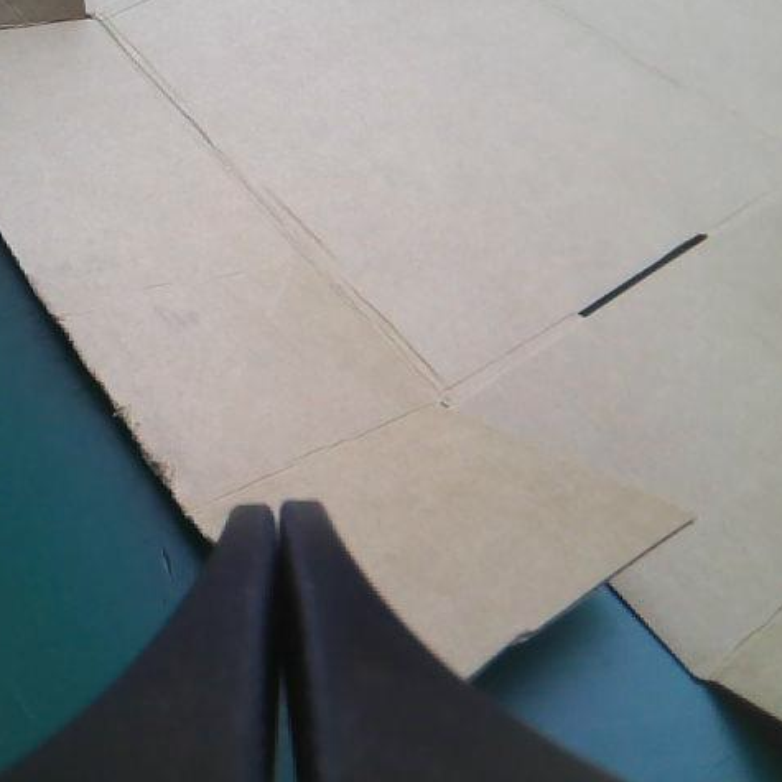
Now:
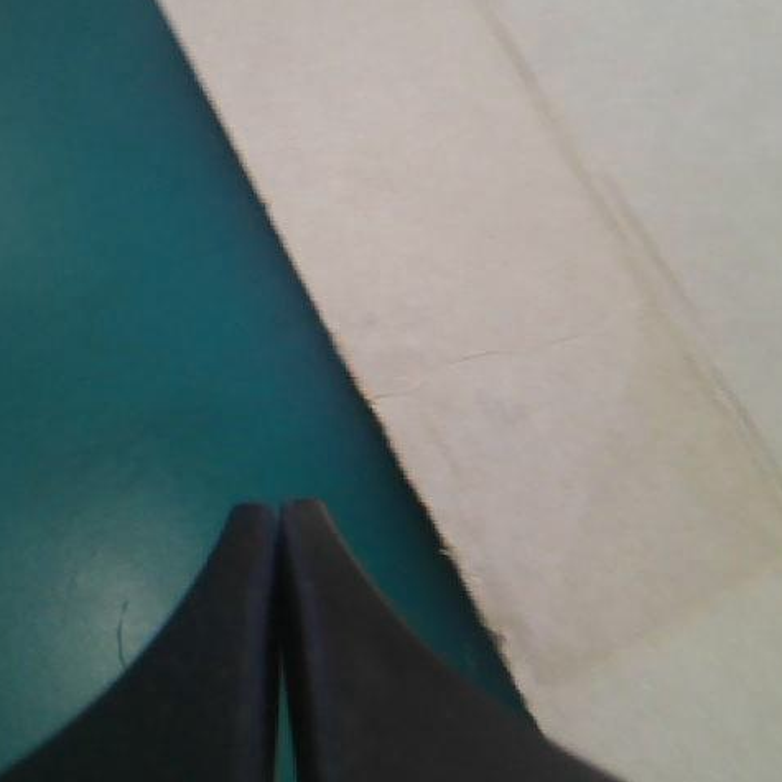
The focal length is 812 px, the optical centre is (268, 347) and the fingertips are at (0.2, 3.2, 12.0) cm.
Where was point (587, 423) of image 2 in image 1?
[249, 321]
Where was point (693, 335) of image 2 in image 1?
[336, 271]
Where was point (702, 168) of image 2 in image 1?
[333, 172]
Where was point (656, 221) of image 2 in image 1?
[303, 208]
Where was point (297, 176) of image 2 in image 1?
[11, 184]
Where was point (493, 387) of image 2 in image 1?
[168, 304]
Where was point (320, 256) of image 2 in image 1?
[24, 229]
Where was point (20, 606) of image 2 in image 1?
out of view
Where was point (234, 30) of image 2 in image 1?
out of view
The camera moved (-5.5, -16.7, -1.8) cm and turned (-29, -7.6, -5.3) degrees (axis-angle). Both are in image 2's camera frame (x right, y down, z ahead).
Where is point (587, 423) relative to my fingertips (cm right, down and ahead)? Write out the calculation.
In image 1: (249, 321)
Lens distortion: small
Without the rotation = (249, 321) rotated by (29, 7.6, 5.3) degrees = (390, -136)
Parallax in y = -136 - 423 = -559 px
Pixels from centre = -136 - 347 = -483 px
Depth = (focal length * move down - pixels from centre * move ahead) / parallax = (812 * (-16.7) - (-483) * (-1.8)) / (-559) = (-13560.4 - 869.4) / (-559) = -14429.8 / (-559) = 25.8 cm
Right of the camera = (x - centre x) * depth / focal length = (587 - 268) * 25.8 / 812 = 10.1 cm
Down from the camera = (y - centre y) * depth / focal length = (423 - 347) * 25.8 / 812 = 2.4 cm
From the fingertips = (right, down, depth) - fingertips = (10.1, 2.4, 25.8) - (0.2, 3.2, 12.0) = (9.9, -0.8, 13.8) cm
Between the fingers? no
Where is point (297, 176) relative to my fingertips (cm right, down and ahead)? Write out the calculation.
In image 1: (11, 184)
Lens distortion: small
Without the rotation = (11, 184) rotated by (29, 7.6, 5.3) degrees = (114, -352)
Parallax in y = -352 - 176 = -528 px
Pixels from centre = -352 - 347 = -699 px
Depth = (focal length * move down - pixels from centre * move ahead) / parallax = (812 * (-16.7) - (-699) * (-1.8)) / (-528) = (-13560.4 - 1258.2) / (-528) = -14818.6 / (-528) = 28.1 cm
Right of the camera = (x - centre x) * depth / focal length = (297 - 268) * 28.1 / 812 = 1.0 cm
Down from the camera = (y - centre y) * depth / focal length = (176 - 347) * 28.1 / 812 = -5.9 cm
From the fingertips = (right, down, depth) - fingertips = (1.0, -5.9, 28.1) - (0.2, 3.2, 12.0) = (0.8, -9.1, 16.1) cm
Between the fingers? no
